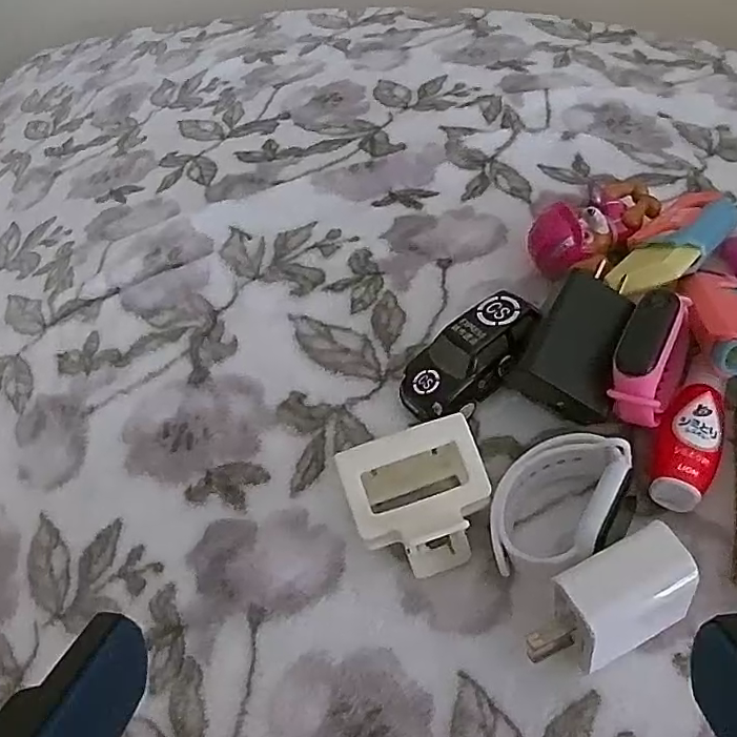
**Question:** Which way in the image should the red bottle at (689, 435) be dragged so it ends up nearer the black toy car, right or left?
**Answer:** Left.

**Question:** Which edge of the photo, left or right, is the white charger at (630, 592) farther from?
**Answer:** Left.

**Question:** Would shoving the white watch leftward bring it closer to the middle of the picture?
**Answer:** Yes.

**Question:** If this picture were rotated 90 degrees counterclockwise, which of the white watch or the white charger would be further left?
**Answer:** The white watch.

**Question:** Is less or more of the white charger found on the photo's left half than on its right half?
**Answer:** Less.

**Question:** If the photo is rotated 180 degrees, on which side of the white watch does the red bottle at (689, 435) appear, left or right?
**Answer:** Left.

